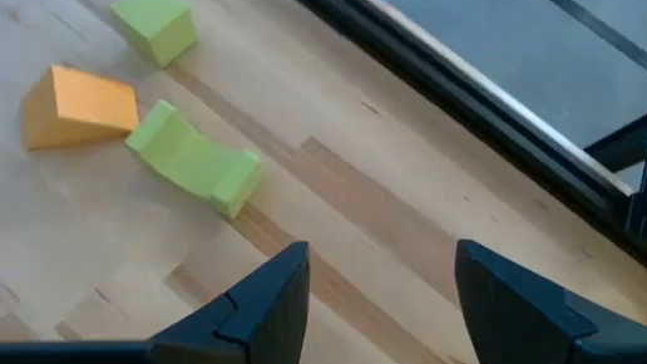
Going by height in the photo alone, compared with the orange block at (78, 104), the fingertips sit lower.
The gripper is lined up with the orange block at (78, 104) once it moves 148 millimeters left and 24 millimeters up.
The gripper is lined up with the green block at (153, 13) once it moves 118 millimeters left and 68 millimeters up.
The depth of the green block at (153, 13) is 220 millimeters.
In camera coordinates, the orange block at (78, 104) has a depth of 204 millimeters.
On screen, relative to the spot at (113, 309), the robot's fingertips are higher.
